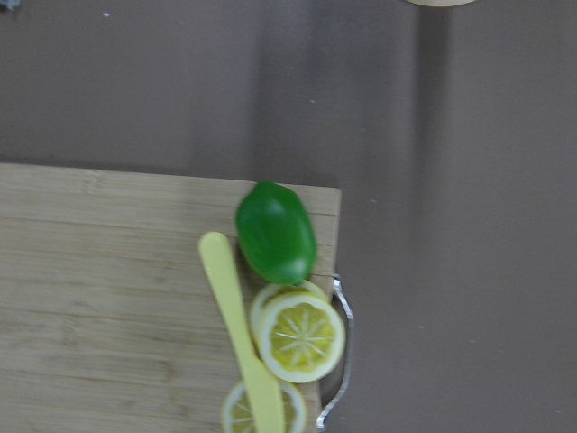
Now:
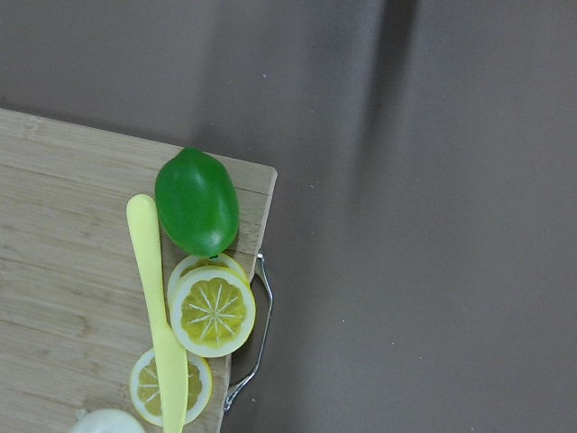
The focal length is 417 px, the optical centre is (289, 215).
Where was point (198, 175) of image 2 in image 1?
[278, 207]
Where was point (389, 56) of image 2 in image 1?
[428, 69]
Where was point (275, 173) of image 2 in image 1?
[340, 194]
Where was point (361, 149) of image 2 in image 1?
[416, 160]
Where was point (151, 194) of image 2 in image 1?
[222, 230]
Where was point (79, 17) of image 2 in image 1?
[120, 65]
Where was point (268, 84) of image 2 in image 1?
[316, 109]
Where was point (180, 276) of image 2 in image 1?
[262, 306]
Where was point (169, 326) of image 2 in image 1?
[258, 357]
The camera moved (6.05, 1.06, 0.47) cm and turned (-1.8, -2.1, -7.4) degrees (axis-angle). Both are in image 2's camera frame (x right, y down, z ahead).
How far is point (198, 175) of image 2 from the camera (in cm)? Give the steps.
Match in image 1: (278, 207)
Lens distortion: small
Without the rotation = (278, 207) rotated by (1.8, 2.1, 7.4) degrees = (295, 194)
Disparity in x = 295 - 198 = 97 px
Pixels from centre = 295 - 289 = 6 px
Depth = (focal length * move right - pixels from centre * move ahead) / disparity = (417 * 6.05 - 6 * 0.47) / 97 = (2522.85 - 2.82) / 97 = 2520.03 / 97 = 26.0 cm
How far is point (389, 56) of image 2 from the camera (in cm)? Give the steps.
Match in image 1: (428, 69)
Lens distortion: small
Without the rotation = (428, 69) rotated by (1.8, 2.1, 7.4) degrees = (466, 73)
Disparity in x = 466 - 389 = 77 px
Pixels from centre = 466 - 289 = 177 px
Depth = (focal length * move right - pixels from centre * move ahead) / disparity = (417 * 6.05 - 177 * 0.47) / 77 = (2522.85 - 83.19) / 77 = 2439.66 / 77 = 31.7 cm
